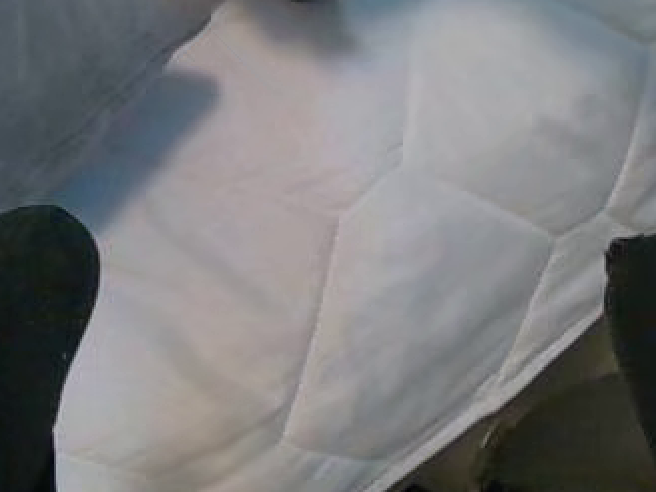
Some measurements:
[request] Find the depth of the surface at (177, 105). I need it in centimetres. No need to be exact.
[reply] 31
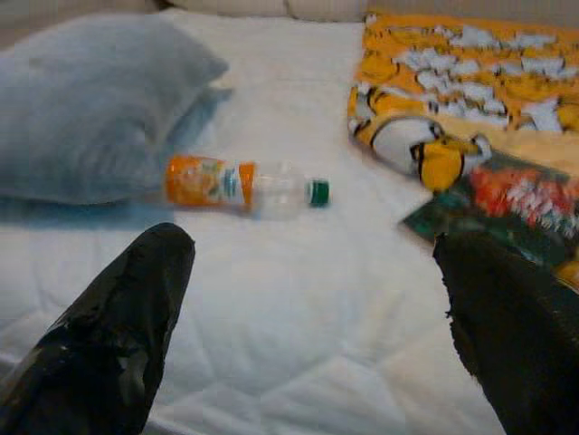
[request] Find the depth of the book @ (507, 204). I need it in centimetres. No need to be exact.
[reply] 39
